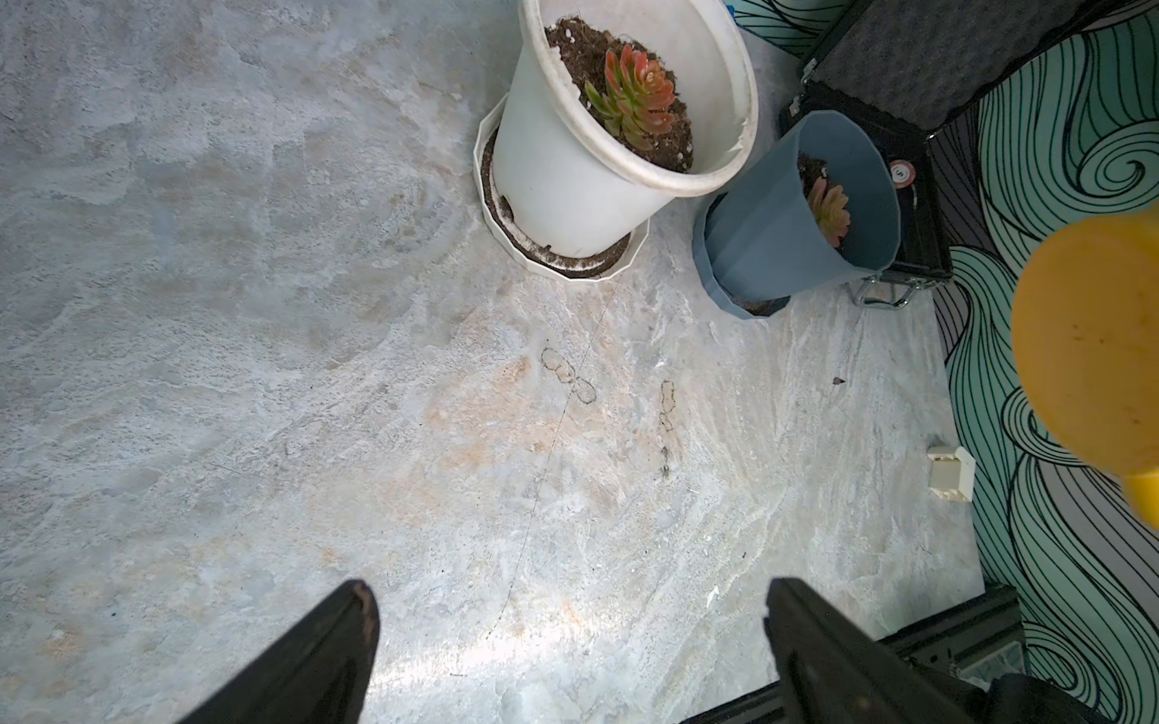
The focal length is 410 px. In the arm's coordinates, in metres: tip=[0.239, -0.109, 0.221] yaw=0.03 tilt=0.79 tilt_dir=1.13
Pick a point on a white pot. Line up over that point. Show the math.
White pot: at (581, 189)
Spot straight below the gripper: (446, 506)
Gap right in the picture ≈ 0.059 m
Gap up in the picture ≈ 0.187 m
Picture right, in the arm's axes = (cos(yaw), sin(yaw)) = (cos(0.03), sin(0.03)) = (1.000, 0.030)
Picture up, in the arm's axes = (-sin(yaw), cos(yaw)) = (-0.030, 1.000)
Move = gap right × picture right + gap up × picture up = 0.059 × (1.000, 0.030) + 0.187 × (-0.030, 1.000) = (0.053, 0.189) m
Goal = tip + move = (0.239, -0.109) + (0.053, 0.189) = (0.292, 0.080) m
Distance to move = √(0.053² + 0.189²) = 0.196 m
Lined up to begin with (within 0.02 m)? 0.196 ≥ 0.02, so no
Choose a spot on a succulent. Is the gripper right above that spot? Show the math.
Succulent: at (637, 99)
Spot straight below the gripper: (446, 506)
Gap right in the picture ≈ 0.091 m
Gap up in the picture ≈ 0.247 m
Picture right, in the arm's axes = (cos(yaw), sin(yaw)) = (cos(0.03), sin(0.03)) = (1.000, 0.030)
Picture up, in the arm's axes = (-sin(yaw), cos(yaw)) = (-0.030, 1.000)
Move = gap right × picture right + gap up × picture up = 0.091 × (1.000, 0.030) + 0.247 × (-0.030, 1.000) = (0.084, 0.250) m
Goal = tip + move = (0.239, -0.109) + (0.084, 0.250) = (0.323, 0.141) m
Distance to move = √(0.084² + 0.250²) = 0.264 m
Lined up (within 0.02 m)? 0.264 ≥ 0.02, so no
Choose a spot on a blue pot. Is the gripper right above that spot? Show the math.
Blue pot: at (770, 252)
Spot straight below the gripper: (446, 506)
Gap right in the picture ≈ 0.254 m
Gap up in the picture ≈ 0.196 m
Picture right, in the arm's axes = (cos(yaw), sin(yaw)) = (cos(0.03), sin(0.03)) = (1.000, 0.030)
Picture up, in the arm's axes = (-sin(yaw), cos(yaw)) = (-0.030, 1.000)
Move = gap right × picture right + gap up × picture up = 0.254 × (1.000, 0.030) + 0.196 × (-0.030, 1.000) = (0.248, 0.204) m
Goal = tip + move = (0.239, -0.109) + (0.248, 0.204) = (0.487, 0.095) m
Distance to move = √(0.248² + 0.204²) = 0.321 m
Lined up (within 0.02 m)? 0.321 ≥ 0.02, so no
